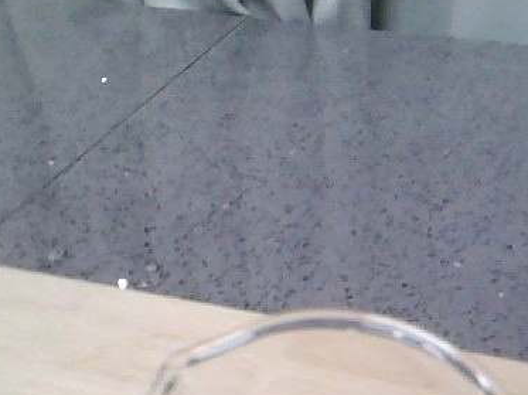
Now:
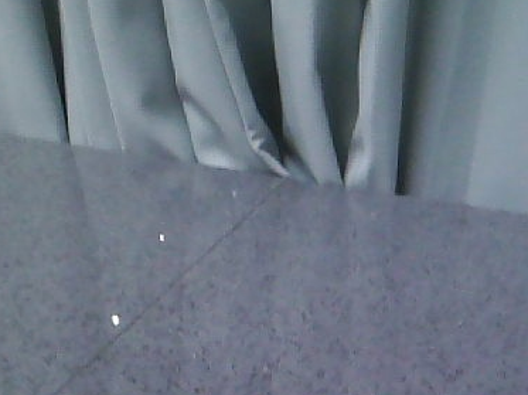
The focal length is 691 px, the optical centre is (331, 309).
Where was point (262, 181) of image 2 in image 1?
[219, 21]
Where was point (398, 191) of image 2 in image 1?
[373, 26]
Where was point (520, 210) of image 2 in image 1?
[510, 42]
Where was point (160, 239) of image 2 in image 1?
[102, 82]
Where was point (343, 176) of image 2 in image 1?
[310, 12]
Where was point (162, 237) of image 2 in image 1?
[104, 79]
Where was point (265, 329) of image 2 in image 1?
[225, 166]
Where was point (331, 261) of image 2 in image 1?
[299, 97]
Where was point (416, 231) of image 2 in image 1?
[395, 65]
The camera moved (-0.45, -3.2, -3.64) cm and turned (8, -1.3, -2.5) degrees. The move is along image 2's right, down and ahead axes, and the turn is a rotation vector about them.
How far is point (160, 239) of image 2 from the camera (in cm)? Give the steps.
Same point in image 1: (102, 82)
Lens distortion: small
Corrected for the turn = (102, 82) rotated by (-8, 1.3, 2.5) degrees = (135, 177)
Parallax in y = 177 - 239 = -62 px
Pixels from centre = 177 - 309 = -132 px
Depth = (focal length * move down - pixels from centre * move ahead) / parallax = (691 * (-3.2) - (-132) * (-3.64)) / (-62) = (-2211.2 - 480.48) / (-62) = -2691.68 / (-62) = 43.4 cm
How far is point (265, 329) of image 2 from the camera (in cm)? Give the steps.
Same point in image 1: (225, 166)
Lens distortion: small
Corrected for the turn = (225, 166) rotated by (-8, 1.3, 2.5) degrees = (247, 261)
Parallax in y = 261 - 329 = -68 px
Pixels from centre = 261 - 309 = -48 px
Depth = (focal length * move down - pixels from centre * move ahead) / parallax = (691 * (-3.2) - (-48) * (-3.64)) / (-68) = (-2211.2 - 174.72) / (-68) = -2385.92 / (-68) = 35.1 cm
